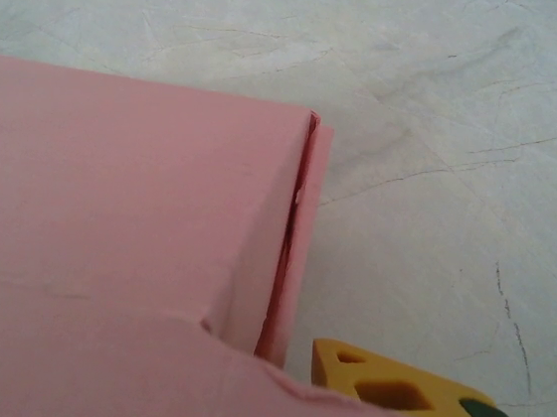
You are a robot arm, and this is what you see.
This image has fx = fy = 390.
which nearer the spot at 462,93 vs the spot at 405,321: the spot at 405,321
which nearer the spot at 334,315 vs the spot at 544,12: the spot at 334,315
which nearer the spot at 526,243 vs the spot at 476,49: the spot at 526,243
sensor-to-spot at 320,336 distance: 135 millimetres
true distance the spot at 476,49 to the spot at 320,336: 167 millimetres
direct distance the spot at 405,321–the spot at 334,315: 25 millimetres
